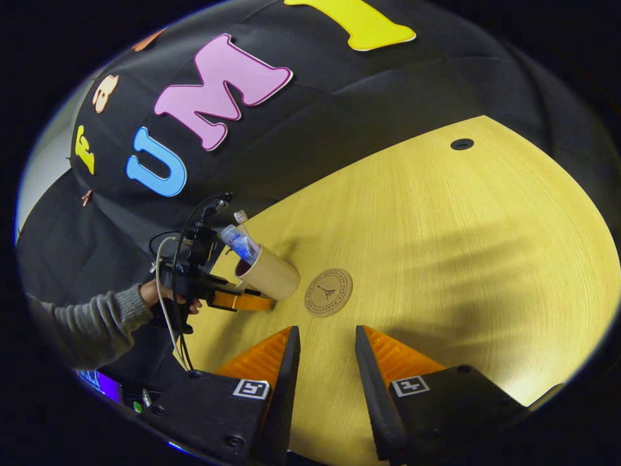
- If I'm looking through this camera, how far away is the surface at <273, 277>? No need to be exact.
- 33 centimetres
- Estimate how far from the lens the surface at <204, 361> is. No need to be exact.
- 38 centimetres
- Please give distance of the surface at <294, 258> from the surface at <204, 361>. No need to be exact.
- 39 centimetres
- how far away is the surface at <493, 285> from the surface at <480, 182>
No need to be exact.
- 18 centimetres
